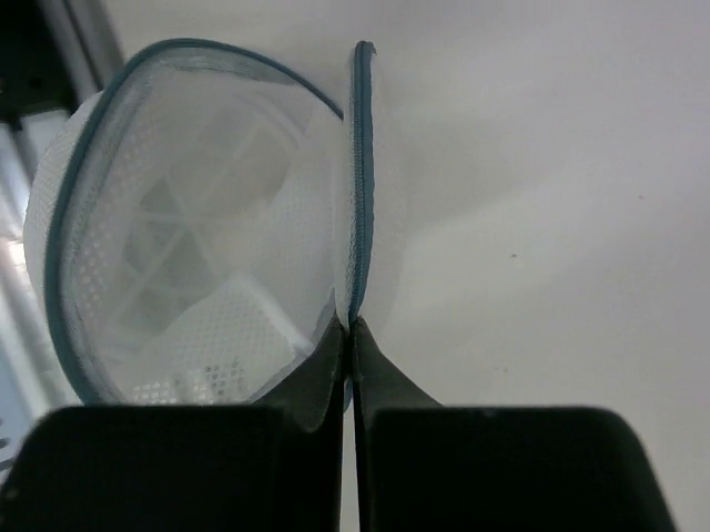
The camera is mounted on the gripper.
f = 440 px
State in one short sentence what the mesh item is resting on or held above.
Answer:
The mesh item is over a plain white surface.
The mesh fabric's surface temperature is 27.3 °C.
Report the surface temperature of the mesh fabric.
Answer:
27.3 °C
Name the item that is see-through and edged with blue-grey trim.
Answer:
a white mesh bag
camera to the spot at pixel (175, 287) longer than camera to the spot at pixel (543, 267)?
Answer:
No.
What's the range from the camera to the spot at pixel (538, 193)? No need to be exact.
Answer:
The z-distance from the camera to the spot at pixel (538, 193) is 0.33 meters.
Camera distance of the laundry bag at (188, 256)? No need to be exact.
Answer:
The depth of the laundry bag at (188, 256) is 0.25 meters.
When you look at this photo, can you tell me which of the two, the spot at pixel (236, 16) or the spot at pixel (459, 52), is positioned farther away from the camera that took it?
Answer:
Looking at the spot at pixel (236, 16) and the spot at pixel (459, 52), the one further back is the spot at pixel (459, 52).
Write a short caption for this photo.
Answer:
Gripper pinching a white mesh bag
